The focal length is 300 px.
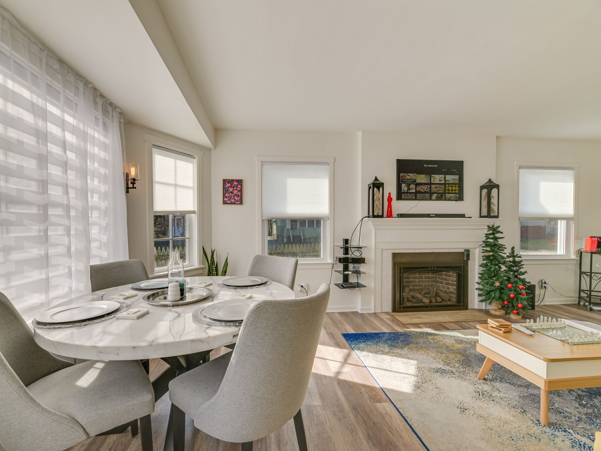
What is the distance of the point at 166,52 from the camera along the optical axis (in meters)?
1.79

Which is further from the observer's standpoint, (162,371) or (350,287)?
(350,287)

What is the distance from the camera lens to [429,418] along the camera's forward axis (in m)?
1.91

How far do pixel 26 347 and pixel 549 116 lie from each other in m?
5.03

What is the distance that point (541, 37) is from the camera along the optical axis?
2015 mm

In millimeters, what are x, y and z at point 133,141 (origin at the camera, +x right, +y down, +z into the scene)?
(-1745, -874, 3025)

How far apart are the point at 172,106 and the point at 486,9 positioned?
7.43 ft

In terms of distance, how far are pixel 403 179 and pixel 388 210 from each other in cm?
49

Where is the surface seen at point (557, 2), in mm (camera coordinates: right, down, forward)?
(1400, -1218, 1705)

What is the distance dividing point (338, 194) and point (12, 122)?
3384mm

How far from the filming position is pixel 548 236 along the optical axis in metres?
4.74

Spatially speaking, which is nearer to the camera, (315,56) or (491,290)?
(315,56)

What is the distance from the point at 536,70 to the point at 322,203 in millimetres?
2505

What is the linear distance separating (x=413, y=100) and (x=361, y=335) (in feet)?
8.21

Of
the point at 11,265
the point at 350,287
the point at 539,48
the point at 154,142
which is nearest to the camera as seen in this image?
the point at 11,265

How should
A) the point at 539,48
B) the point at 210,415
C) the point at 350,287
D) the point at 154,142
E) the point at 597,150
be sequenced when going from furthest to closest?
1. the point at 597,150
2. the point at 350,287
3. the point at 154,142
4. the point at 539,48
5. the point at 210,415

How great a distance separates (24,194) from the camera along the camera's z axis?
153cm

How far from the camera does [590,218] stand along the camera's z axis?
15.6ft

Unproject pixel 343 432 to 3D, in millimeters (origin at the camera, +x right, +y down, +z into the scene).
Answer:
(246, 1217, 1762)

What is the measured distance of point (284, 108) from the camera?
325 cm

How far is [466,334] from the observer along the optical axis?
132 inches

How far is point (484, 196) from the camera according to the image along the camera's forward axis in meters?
4.31

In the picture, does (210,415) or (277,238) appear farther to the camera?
(277,238)
